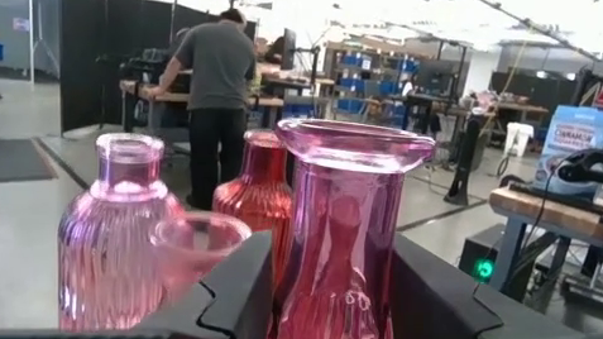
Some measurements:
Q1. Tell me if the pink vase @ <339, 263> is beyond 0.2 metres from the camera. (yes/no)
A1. No

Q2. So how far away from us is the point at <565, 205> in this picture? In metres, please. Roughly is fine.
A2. 1.3 metres

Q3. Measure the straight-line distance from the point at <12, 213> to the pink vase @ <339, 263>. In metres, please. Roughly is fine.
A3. 3.1 metres

